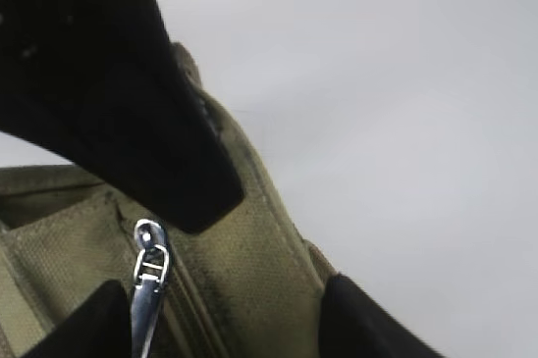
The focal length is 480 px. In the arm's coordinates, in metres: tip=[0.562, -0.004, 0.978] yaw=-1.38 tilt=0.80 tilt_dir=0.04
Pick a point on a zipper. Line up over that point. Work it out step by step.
Zipper: pixel (205, 344)
Spot straight below the gripper: (215, 330)
Error right in the picture ≈ -0.003 m
Error up in the picture ≈ -0.005 m
Picture right, in the arm's axes = (cos(yaw), sin(yaw)) = (cos(-1.38), sin(-1.38)) = (0.190, -0.982)
Picture up, in the arm's axes = (-sin(yaw), cos(yaw)) = (0.982, 0.190)
Move = error right × picture right + error up × picture up = -0.003 × (0.190, -0.982) + (-0.005) × (0.982, 0.190) = (-0.005, 0.002) m
New position = tip + move = (0.562, -0.004) + (-0.005, 0.002) = (0.557, -0.002) m
Distance to move = √((-0.005)² + 0.002²) = 0.005 m
Lined up to begin with (within 0.02 m)? 0.005 < 0.02, so yes
